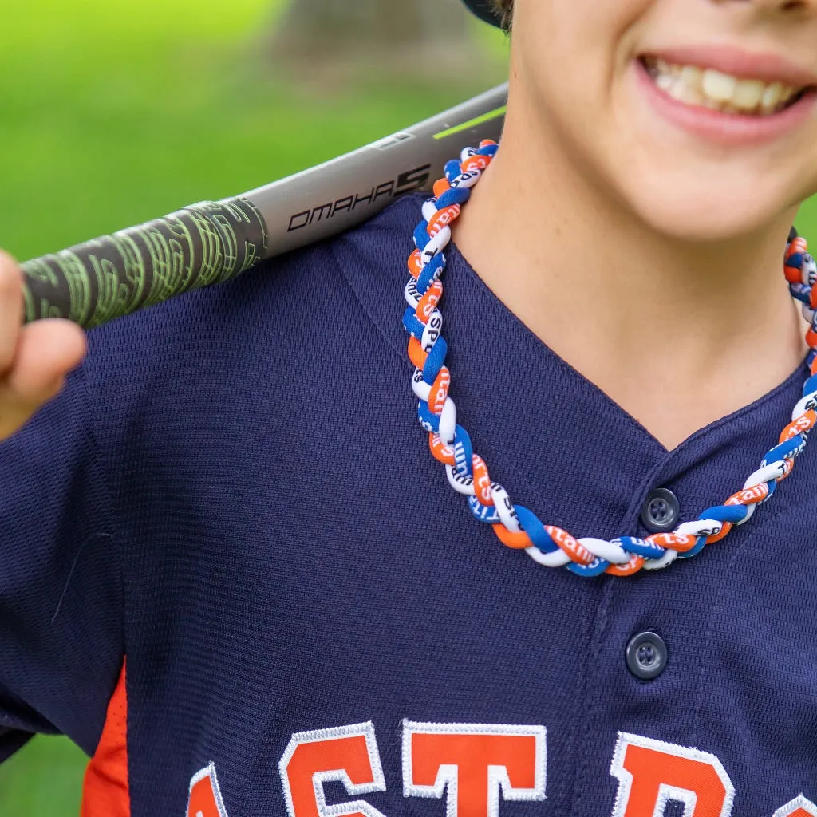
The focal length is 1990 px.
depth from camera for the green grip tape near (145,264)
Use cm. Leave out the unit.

110.1

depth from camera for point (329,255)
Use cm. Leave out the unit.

130.2

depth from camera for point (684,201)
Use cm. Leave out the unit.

116.1

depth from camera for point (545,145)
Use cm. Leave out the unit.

125.4

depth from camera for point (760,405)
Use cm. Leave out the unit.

129.8

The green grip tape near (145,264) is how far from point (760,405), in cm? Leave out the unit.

43.0

